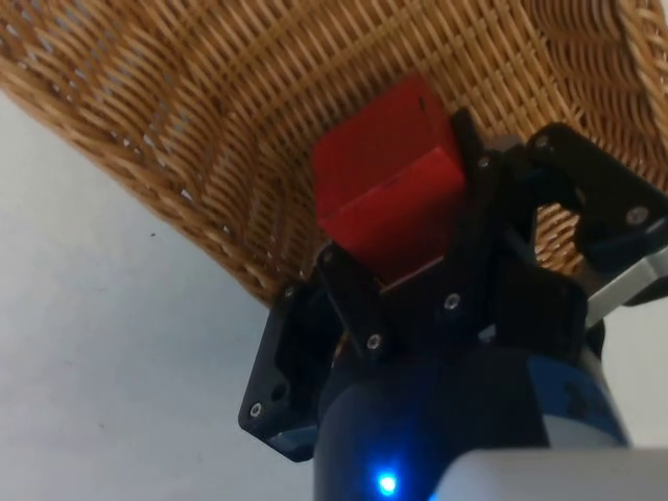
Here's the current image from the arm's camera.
Prompt: In this picture, how far from the camera is the woven basket floor located at <209, 95> (cm)?
Response: approximately 26.1 centimeters

Prompt: What distance separates point <225, 121> from the camera (cm)?
Response: approximately 26.8 centimeters

Prompt: How big is the depth gap between point <648, 316> and point <104, 92> (cm)?
Response: approximately 22.3 centimeters

Prompt: Could you figure out which of point <170, 452> and point <209, 217> is farther away?
Response: point <170, 452>

Prompt: Let me know the depth of point <273, 93>. I need it in cm.
Response: approximately 26.9 centimeters

Prompt: How far from the camera would you say point <637, 339> is (cm)?
Response: approximately 46.4 centimeters

Prompt: how far is it point <273, 93> to the woven basket floor located at <209, 95>
I need it in cm.
Response: approximately 2.7 centimeters

Prompt: how far between point <170, 452> and point <648, 316>
I need it in cm.
Response: approximately 35.9 centimeters

